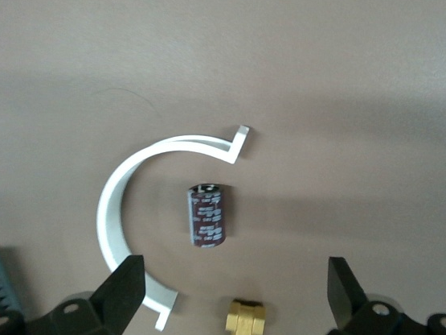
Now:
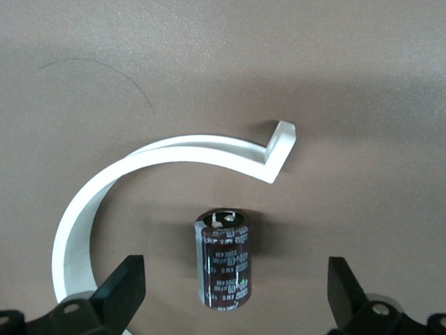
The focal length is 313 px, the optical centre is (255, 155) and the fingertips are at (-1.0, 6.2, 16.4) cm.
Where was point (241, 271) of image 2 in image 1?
[217, 221]
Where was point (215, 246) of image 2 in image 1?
[198, 203]
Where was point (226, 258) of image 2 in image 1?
[205, 212]
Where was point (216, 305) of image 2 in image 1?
[200, 243]
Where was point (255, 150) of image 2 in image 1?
[225, 144]
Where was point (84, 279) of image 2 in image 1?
[117, 232]
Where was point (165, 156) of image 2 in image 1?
[167, 148]
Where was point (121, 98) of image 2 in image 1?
[141, 113]
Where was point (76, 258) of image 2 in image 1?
[112, 217]
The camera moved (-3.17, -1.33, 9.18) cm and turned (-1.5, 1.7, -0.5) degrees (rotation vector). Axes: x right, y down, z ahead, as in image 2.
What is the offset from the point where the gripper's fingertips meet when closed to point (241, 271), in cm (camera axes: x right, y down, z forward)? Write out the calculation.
In image 1: (217, 221)
Lens distortion: small
Corrected for the turn = (217, 221) rotated by (1.5, -1.7, 0.5) degrees = (207, 212)
Parallax in y = 212 − 271 = -59 px
Pixels from centre = 212 − 155 = 57 px
Depth = (focal length × move down − pixels from centre × move ahead) / parallax = (313 × (-1.33) − 57 × 9.18) / (-59) = (-416.29 − 523.26) / (-59) = -939.55 / (-59) = 15.9 cm
Right of the camera = (x − centre x) × depth / focal length = (241 − 255) × 15.9 / 313 = -0.7 cm
Down from the camera = (y − centre y) × depth / focal length = (271 − 155) × 15.9 / 313 = 5.9 cm
Offset = (right, down, depth) − fingertips = (-0.7, 5.9, 15.9) − (-1.0, 6.2, 16.4) = (0.3, -0.3, -0.5) cm
Between the fingers? yes
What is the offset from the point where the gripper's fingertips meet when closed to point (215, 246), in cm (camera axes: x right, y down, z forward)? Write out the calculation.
In image 1: (198, 203)
Lens distortion: small
Corrected for the turn = (198, 203) rotated by (1.5, -1.7, 0.5) degrees = (188, 194)
Parallax in y = 194 − 246 = -52 px
Pixels from centre = 194 − 155 = 39 px
Depth = (focal length × move down − pixels from centre × move ahead) / parallax = (313 × (-1.33) − 39 × 9.18) / (-52) = (-416.29 − 358.02) / (-52) = -774.31 / (-52) = 14.9 cm
Right of the camera = (x − centre x) × depth / focal length = (215 − 255) × 14.9 / 313 = -1.9 cm
Down from the camera = (y − centre y) × depth / focal length = (246 − 155) × 14.9 / 313 = 4.3 cm
Offset = (right, down, depth) − fingertips = (-1.9, 4.3, 14.9) − (-1.0, 6.2, 16.4) = (-0.9, -1.9, -1.5) cm
Between the fingers? no
